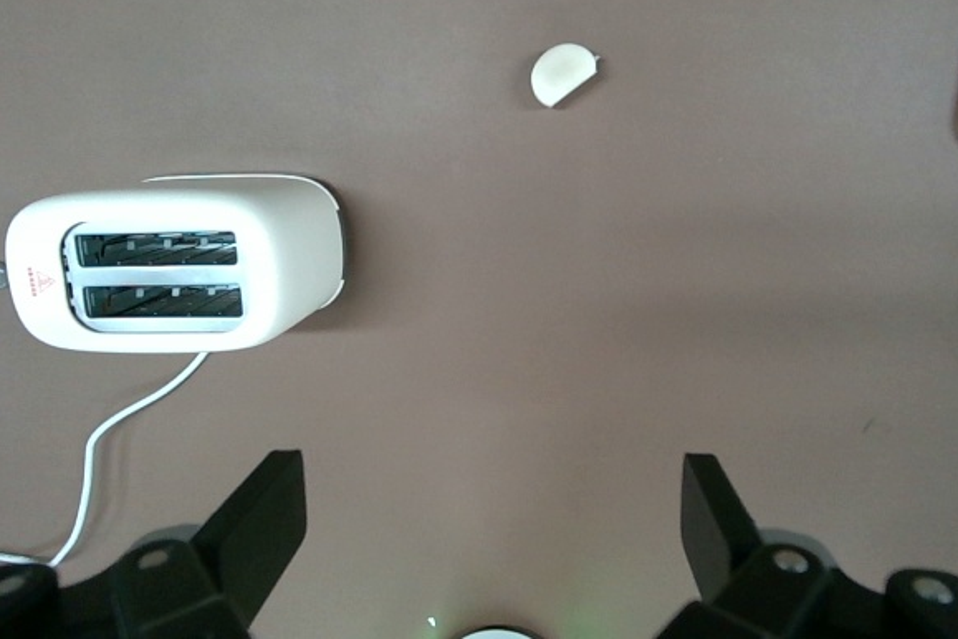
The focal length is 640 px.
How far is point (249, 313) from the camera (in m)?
0.500
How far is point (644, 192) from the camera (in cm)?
62.4
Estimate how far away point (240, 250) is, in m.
0.491
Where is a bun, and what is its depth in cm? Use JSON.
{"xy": [560, 73], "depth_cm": 58.5}
